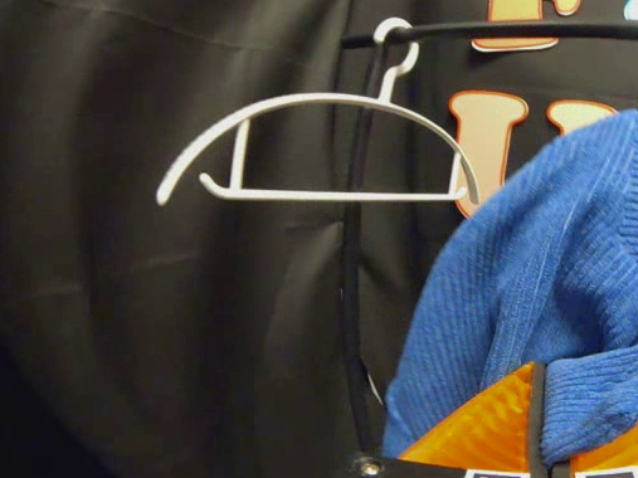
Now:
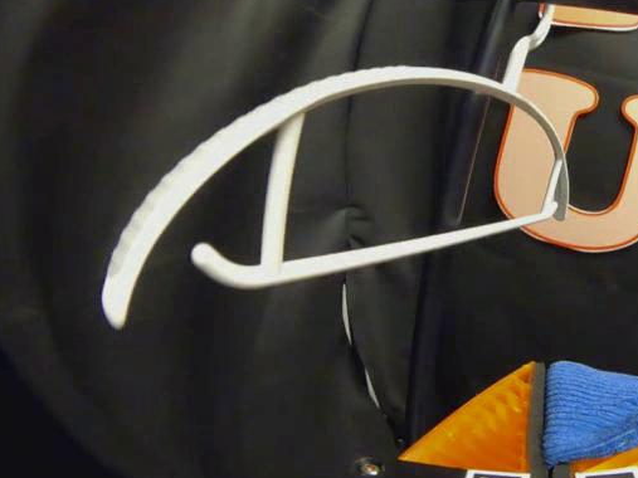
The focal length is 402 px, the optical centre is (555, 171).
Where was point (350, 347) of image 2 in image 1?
[352, 350]
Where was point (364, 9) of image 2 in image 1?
[336, 56]
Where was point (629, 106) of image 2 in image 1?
[554, 111]
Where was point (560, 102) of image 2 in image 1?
[497, 115]
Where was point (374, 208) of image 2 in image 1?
[363, 222]
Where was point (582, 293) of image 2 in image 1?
hidden
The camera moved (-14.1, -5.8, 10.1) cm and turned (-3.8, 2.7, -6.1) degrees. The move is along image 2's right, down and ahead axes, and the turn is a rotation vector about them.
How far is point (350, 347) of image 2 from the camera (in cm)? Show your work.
In image 1: (352, 350)
Lens distortion: too large to triangulate
Depth ≈ 68.2 cm
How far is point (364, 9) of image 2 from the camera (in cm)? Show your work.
In image 1: (336, 56)
Lens distortion: too large to triangulate
Depth ≈ 61.8 cm
